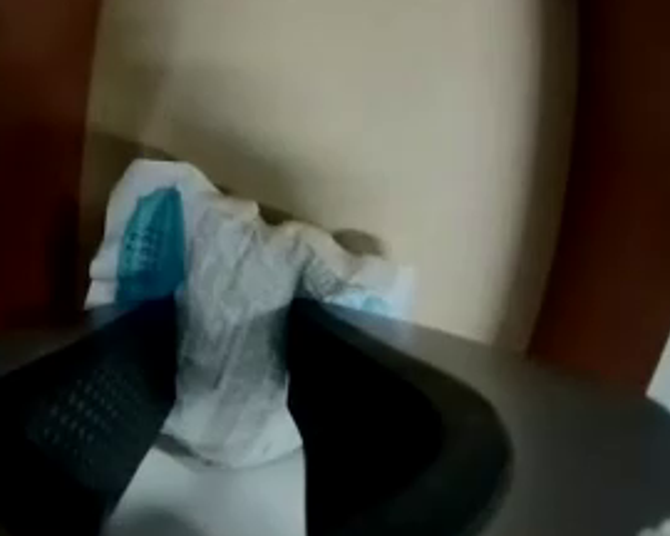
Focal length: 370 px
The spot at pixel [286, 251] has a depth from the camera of 10.8 centimeters.
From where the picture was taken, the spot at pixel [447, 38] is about 10.7 centimeters away.
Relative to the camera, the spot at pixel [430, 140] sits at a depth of 11.9 centimeters.
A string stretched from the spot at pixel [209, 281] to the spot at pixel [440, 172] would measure 7.9 centimeters.
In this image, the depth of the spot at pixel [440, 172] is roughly 12.2 centimeters.
